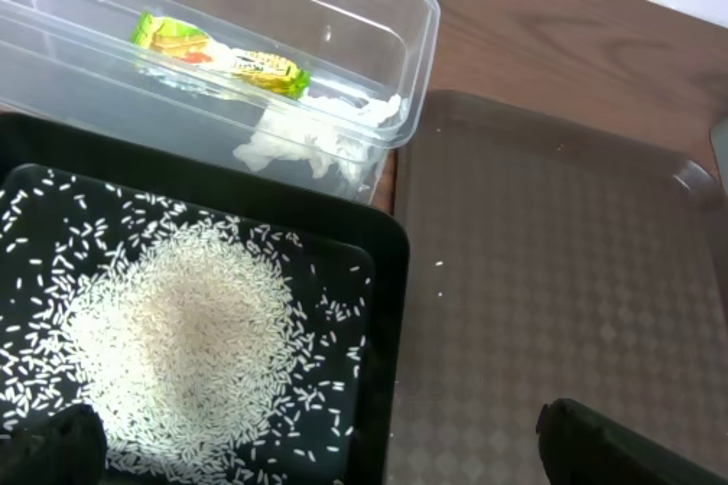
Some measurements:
Image vertical correction to aim the jaws at the black tray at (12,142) - Up.
the black tray side relative to gripper (left/right) - Left.
fingertip plane to the black tray - 21.7 centimeters.
